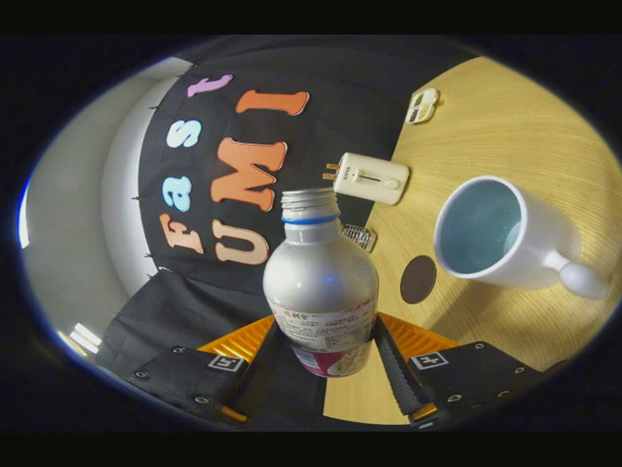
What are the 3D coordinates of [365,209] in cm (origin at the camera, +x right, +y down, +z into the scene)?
(21.9, -11.2, 84.1)

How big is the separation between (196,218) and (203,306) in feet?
2.434

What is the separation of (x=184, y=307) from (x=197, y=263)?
0.400 m

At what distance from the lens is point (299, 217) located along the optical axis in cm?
9.8

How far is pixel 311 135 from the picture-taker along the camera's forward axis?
0.733m

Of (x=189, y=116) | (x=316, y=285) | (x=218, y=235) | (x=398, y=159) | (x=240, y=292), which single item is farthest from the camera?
(x=240, y=292)

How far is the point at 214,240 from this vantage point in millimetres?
1166

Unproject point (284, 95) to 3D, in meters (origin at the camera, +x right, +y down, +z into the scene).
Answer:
(-0.106, -0.597, 0.629)

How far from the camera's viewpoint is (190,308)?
1270mm

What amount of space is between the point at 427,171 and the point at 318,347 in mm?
389

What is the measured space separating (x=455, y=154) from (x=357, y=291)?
1.031 feet

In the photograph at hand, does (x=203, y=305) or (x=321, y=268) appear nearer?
(x=321, y=268)

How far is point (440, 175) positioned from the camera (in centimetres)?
29.7

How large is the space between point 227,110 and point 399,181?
73.8 cm

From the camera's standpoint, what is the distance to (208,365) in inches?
2.58

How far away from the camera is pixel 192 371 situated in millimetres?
59

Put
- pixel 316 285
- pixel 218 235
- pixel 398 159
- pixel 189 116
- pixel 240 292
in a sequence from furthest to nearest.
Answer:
pixel 240 292 → pixel 218 235 → pixel 189 116 → pixel 398 159 → pixel 316 285

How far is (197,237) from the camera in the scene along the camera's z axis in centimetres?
116.9

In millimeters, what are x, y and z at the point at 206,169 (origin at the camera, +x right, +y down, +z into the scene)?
(-492, -346, 869)

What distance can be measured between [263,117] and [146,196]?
93.2 cm

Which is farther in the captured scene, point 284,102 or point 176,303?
point 176,303

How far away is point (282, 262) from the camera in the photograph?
103 millimetres

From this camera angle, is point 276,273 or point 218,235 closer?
point 276,273
